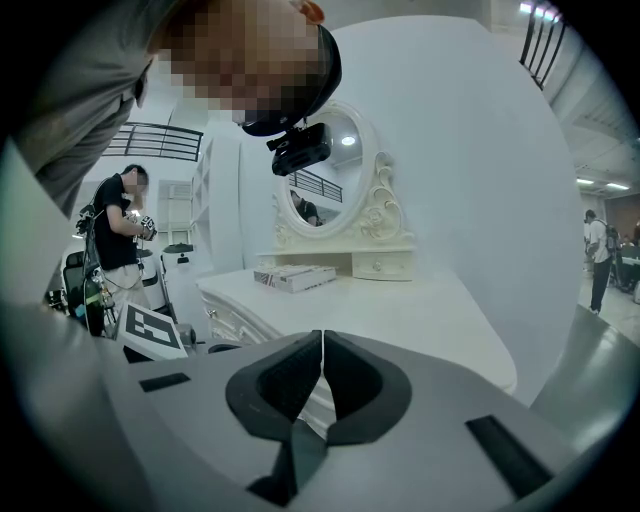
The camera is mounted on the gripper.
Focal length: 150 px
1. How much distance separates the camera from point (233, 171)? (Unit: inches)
Maybe 41.6 in.
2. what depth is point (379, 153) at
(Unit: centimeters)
I'd say 45.3 cm.
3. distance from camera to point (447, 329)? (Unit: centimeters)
Maybe 14.5 cm.
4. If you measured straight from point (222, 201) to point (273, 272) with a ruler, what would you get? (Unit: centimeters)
Just about 97.7 cm.
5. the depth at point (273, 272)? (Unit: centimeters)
Somewhere near 44.3 cm.
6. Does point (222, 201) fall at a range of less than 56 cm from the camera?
No
